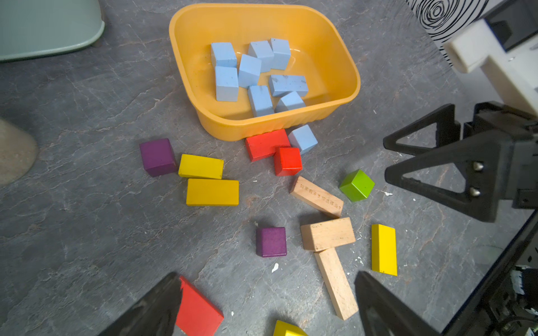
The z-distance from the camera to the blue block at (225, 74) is 25.2cm.
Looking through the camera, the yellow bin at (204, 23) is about 24.5cm away.
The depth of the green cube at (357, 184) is 26.4cm.
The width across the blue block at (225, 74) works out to 2.9cm.
